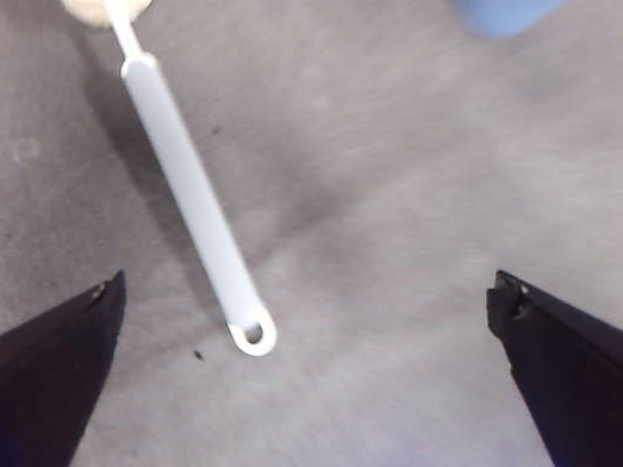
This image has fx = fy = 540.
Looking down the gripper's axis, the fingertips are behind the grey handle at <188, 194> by 12 cm.
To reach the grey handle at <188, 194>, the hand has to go left.
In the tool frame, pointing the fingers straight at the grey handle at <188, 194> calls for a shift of 6 cm to the left and 2 cm down.
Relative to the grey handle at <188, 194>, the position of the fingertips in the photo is lower.
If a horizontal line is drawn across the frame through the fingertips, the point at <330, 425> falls below it.
